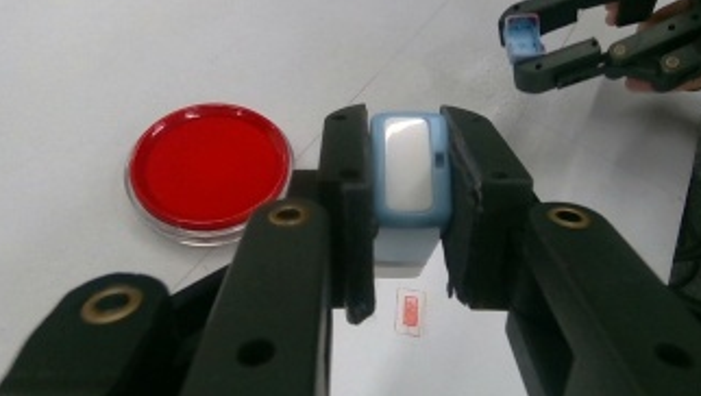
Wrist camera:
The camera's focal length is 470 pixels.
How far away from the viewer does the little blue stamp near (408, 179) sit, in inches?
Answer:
3.9 inches
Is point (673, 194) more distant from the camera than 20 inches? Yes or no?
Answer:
No
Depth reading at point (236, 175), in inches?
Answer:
9.1 inches
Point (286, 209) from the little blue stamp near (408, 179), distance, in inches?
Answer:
1.2 inches
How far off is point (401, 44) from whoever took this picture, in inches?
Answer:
12.6 inches
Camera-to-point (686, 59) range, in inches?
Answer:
7.9 inches
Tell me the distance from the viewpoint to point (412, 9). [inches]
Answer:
13.6 inches
